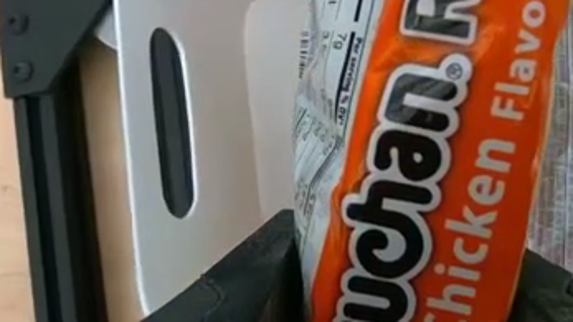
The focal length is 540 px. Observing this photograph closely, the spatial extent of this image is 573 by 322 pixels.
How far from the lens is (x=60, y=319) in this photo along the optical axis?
0.768 feet

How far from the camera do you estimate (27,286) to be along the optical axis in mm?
244

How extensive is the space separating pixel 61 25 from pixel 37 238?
92 millimetres

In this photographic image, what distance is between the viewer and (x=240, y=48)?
0.225 meters

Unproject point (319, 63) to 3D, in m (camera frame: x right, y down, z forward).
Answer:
(0.005, -0.015, 0.081)

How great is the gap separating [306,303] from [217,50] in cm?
14.7

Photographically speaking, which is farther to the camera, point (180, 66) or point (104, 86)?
point (104, 86)

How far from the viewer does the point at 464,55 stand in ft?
0.205

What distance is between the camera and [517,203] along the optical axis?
0.065m

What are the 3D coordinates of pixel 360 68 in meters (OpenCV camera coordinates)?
(0.010, -0.012, 0.071)

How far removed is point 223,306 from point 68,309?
7.41 inches

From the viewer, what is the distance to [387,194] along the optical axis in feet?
0.220

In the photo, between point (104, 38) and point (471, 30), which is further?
point (104, 38)

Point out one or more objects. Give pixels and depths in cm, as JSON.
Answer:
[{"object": "orange-red Maruchan packet", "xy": [431, 174], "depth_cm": 6.6}]

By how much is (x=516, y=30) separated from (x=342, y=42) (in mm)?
24

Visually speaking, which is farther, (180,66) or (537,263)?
(180,66)

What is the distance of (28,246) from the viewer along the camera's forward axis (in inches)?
9.41

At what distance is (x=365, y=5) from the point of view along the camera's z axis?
2.83 inches
